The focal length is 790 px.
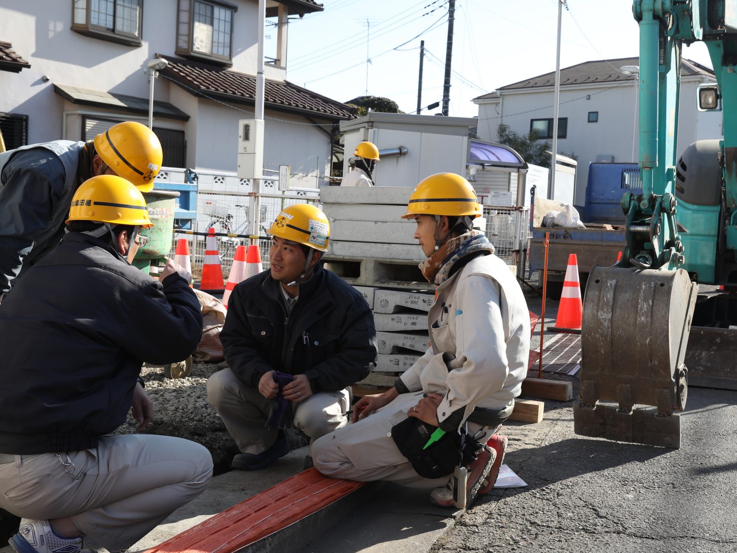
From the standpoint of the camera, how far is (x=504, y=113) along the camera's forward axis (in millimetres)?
41285

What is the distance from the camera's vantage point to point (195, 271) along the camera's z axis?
1421cm

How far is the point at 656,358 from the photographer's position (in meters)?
5.00

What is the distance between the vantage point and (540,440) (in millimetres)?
5325

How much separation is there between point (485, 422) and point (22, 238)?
255 cm

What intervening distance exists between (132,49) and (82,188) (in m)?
19.3

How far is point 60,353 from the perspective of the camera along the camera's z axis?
9.59 feet

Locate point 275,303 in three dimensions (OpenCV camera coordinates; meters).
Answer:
(-0.52, 0.15, 4.53)

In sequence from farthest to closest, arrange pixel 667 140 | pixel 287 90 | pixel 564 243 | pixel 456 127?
pixel 287 90 → pixel 456 127 → pixel 564 243 → pixel 667 140

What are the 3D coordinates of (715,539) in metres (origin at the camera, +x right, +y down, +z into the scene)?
(1.64, 1.25, 3.66)

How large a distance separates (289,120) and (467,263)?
2078cm

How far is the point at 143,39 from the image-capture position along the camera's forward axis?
70.1 feet

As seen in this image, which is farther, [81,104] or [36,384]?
[81,104]

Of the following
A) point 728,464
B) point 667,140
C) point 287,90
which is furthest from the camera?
point 287,90

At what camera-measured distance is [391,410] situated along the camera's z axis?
401 centimetres

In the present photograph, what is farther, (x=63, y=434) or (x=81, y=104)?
(x=81, y=104)

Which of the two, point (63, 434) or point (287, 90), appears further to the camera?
point (287, 90)

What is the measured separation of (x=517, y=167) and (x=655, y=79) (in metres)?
17.4

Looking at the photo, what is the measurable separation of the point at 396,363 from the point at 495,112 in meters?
38.3

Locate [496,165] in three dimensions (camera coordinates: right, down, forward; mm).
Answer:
(3706, -3223, 22651)

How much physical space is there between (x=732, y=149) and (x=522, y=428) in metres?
4.01

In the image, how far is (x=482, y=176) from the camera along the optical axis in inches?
898

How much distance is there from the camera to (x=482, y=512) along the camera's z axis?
4029 millimetres
